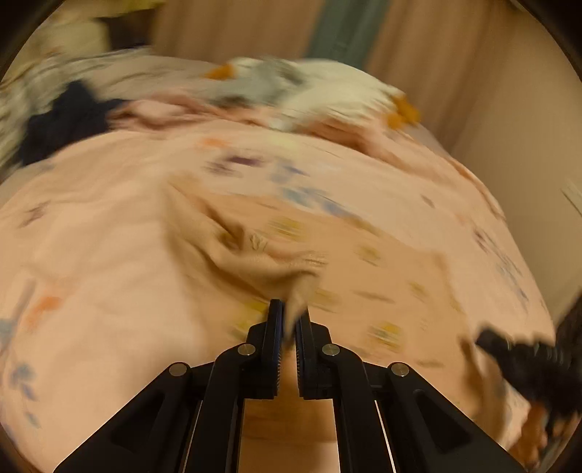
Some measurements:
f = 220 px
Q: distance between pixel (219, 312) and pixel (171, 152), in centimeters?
30.3 centimeters
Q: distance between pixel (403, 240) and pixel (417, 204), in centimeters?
17.1 centimeters
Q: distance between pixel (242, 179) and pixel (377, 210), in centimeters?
22.3 centimeters
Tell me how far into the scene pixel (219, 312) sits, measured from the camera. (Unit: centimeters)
16.3 centimeters
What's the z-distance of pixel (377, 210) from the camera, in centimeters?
35.4 centimeters
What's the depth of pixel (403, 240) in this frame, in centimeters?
31.7 centimeters
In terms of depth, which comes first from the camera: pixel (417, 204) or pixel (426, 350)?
pixel (426, 350)
